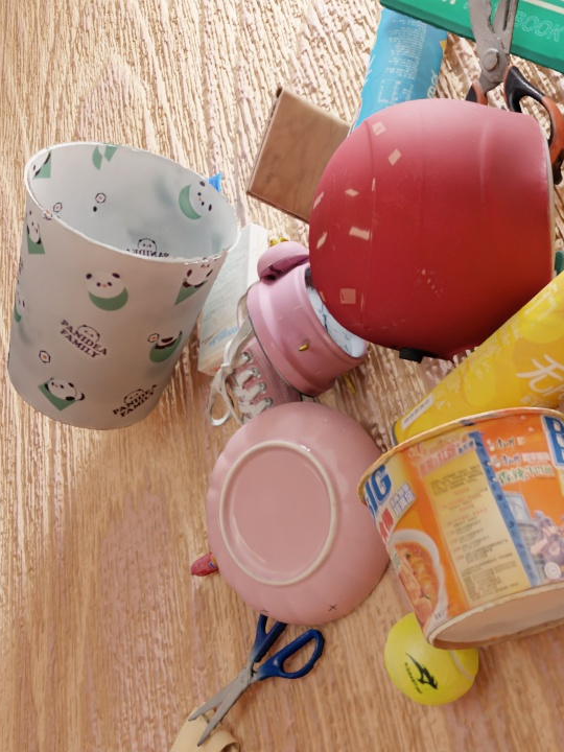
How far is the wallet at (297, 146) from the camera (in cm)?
96.5
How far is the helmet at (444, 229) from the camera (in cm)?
76.2
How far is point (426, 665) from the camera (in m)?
0.643
